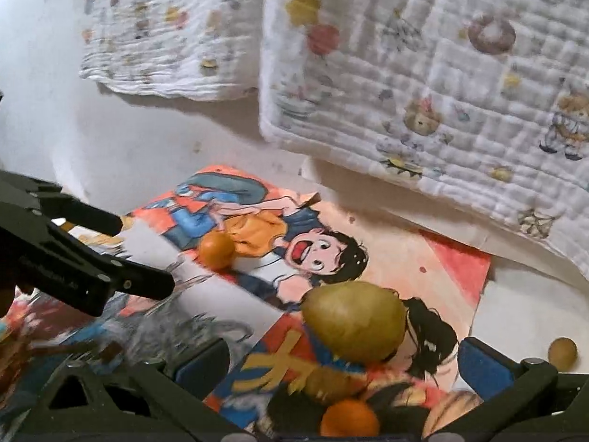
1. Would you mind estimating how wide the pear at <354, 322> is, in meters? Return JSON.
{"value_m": 0.074}
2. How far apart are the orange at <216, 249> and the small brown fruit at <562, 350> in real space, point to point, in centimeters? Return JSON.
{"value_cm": 31.0}
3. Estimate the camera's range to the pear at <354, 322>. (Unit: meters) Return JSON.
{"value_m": 0.222}
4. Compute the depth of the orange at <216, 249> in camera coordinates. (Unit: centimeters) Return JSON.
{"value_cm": 29.8}
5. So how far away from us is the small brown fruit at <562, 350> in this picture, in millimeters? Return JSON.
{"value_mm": 246}
